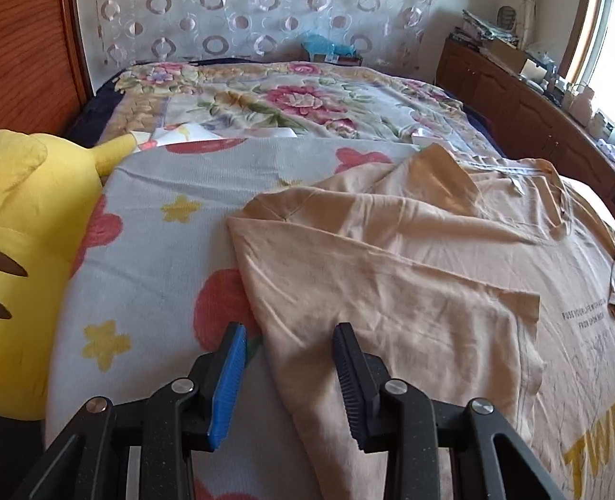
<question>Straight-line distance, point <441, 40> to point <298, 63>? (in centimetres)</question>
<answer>128 cm</answer>
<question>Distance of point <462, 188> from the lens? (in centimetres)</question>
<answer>19 cm</answer>
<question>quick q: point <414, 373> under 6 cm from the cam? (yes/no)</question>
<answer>no</answer>
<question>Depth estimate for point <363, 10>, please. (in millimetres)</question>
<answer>1339 mm</answer>
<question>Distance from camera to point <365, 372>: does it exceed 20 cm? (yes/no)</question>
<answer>no</answer>
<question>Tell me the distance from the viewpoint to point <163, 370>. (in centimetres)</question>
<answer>11 cm</answer>
